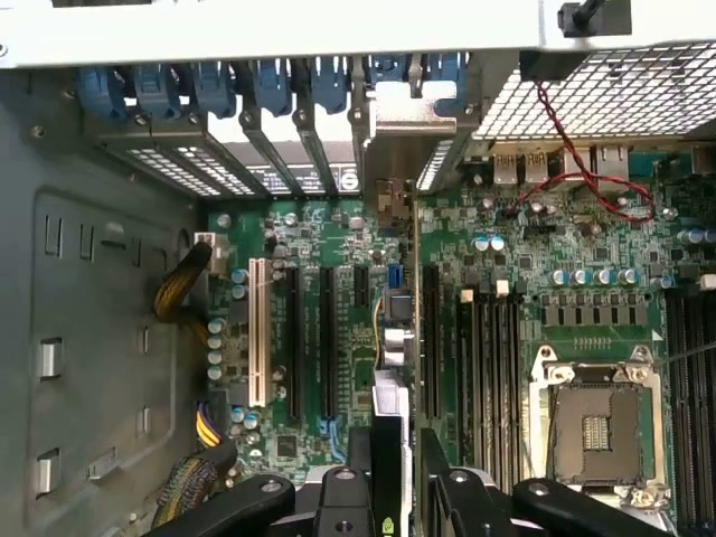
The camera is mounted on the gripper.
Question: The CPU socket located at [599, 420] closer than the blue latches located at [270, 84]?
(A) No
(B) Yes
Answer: A

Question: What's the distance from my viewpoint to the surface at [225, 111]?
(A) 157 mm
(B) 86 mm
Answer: A

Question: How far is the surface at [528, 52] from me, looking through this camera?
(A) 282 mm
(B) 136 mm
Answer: B

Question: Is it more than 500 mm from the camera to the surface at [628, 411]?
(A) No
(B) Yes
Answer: A

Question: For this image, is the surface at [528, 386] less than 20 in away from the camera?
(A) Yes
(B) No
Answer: A

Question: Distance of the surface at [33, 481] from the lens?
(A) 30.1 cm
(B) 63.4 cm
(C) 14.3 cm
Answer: C

